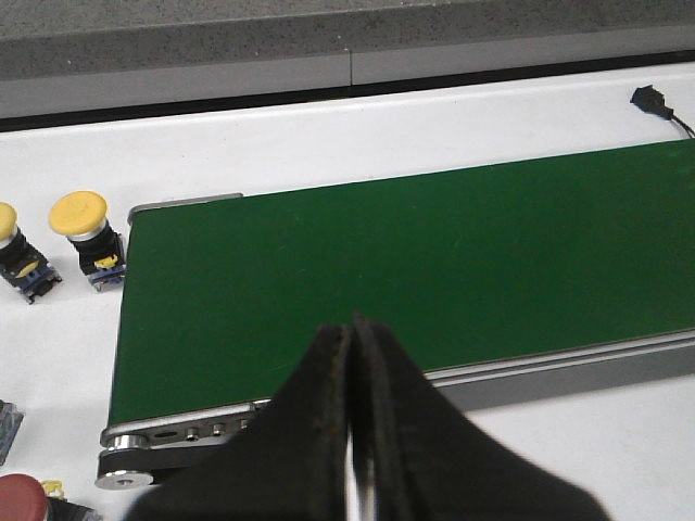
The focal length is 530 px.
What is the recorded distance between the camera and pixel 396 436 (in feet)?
0.238

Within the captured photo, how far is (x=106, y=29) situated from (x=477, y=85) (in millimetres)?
358

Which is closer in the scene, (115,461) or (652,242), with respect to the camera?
(115,461)

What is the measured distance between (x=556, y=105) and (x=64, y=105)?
48.7 cm

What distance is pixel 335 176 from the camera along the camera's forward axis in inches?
19.14

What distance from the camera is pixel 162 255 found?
13.72 inches

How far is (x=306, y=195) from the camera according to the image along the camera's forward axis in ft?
1.239

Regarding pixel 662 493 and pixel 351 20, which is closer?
pixel 662 493

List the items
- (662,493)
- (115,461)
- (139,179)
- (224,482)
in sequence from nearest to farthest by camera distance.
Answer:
(224,482)
(115,461)
(662,493)
(139,179)

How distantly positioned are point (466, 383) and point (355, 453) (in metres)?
0.216

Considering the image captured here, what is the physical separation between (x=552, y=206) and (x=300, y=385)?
320mm

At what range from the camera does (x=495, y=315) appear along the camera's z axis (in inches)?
12.49

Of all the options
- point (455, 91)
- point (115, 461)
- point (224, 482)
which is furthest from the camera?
point (455, 91)

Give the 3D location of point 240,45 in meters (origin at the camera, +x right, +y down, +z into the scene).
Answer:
(-0.099, -0.176, 0.492)

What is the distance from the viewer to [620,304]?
32.0cm

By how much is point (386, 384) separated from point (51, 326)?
38.2 cm

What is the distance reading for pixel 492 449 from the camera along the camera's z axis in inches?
2.73

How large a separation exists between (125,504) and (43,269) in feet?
0.594

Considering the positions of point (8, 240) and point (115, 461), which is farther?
point (8, 240)

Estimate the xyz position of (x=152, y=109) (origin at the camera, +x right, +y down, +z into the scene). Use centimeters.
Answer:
(-19.9, -12.9, 54.3)

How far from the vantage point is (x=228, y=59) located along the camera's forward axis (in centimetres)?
50.3

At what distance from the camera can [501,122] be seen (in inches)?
20.76

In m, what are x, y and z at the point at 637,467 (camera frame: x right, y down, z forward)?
(0.178, 0.142, 0.329)
